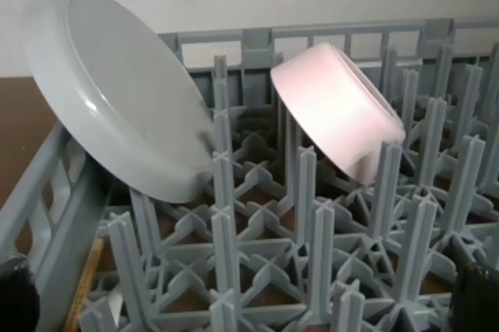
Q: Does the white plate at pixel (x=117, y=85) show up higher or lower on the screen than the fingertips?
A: Higher.
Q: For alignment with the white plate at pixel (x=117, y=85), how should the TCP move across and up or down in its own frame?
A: Left by 0.082m; down by 0.025m.
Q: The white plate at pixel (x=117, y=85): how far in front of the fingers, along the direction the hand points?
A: 0.192m.
